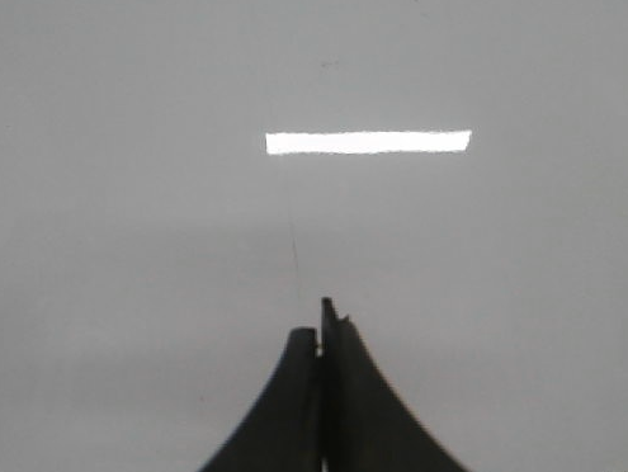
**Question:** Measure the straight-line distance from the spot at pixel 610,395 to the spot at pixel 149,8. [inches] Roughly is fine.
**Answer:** about 12 inches

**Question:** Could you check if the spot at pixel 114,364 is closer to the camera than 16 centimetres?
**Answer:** no

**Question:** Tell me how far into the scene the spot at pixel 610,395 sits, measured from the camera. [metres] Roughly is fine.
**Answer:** about 0.31 metres

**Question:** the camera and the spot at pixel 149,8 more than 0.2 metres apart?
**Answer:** yes

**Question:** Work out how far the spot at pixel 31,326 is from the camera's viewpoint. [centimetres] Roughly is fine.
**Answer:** about 32 centimetres

